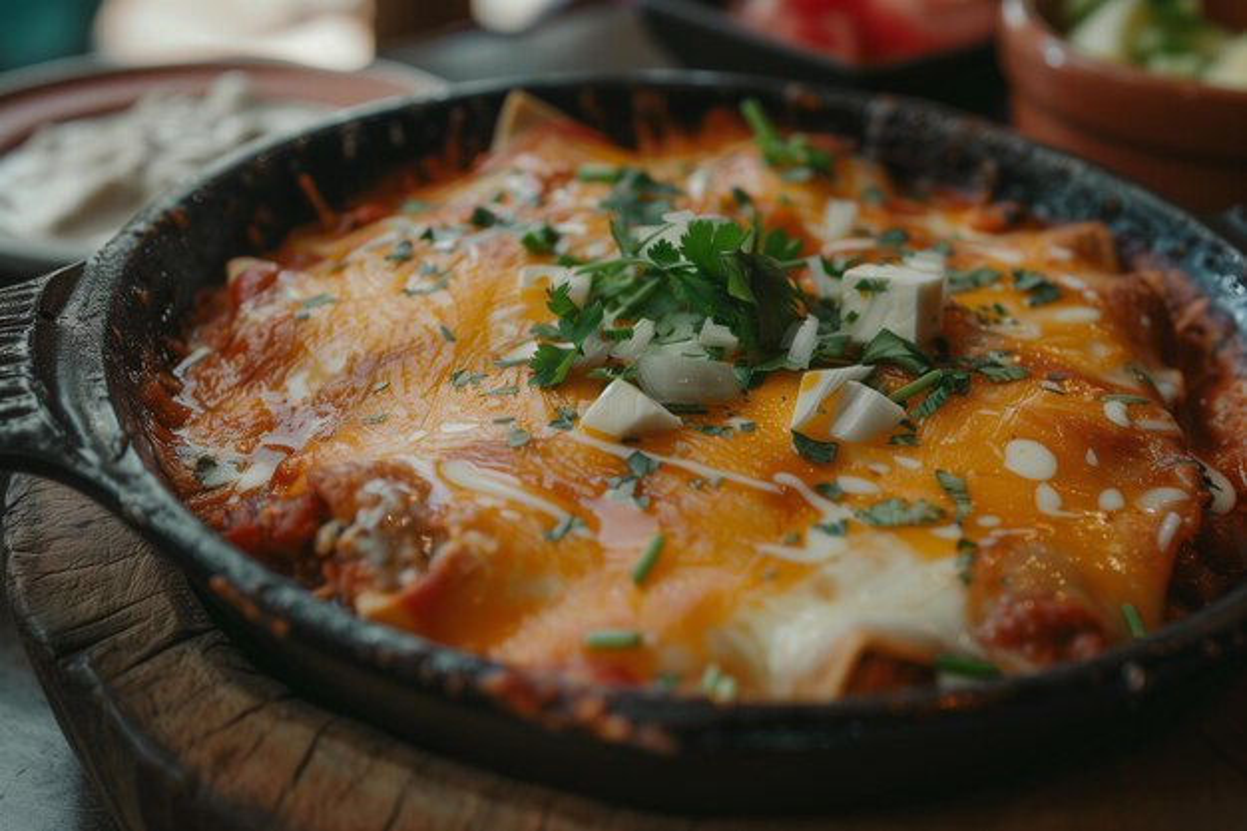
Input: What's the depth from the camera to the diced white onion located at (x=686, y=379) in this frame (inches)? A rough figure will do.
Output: Depth: 16in.
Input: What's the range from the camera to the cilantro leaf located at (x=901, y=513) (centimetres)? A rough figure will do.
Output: 38cm, roughly.
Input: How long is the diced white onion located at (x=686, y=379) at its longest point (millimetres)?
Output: Around 23mm long.
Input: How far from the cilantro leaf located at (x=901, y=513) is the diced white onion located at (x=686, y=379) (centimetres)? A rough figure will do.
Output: It's about 6cm.
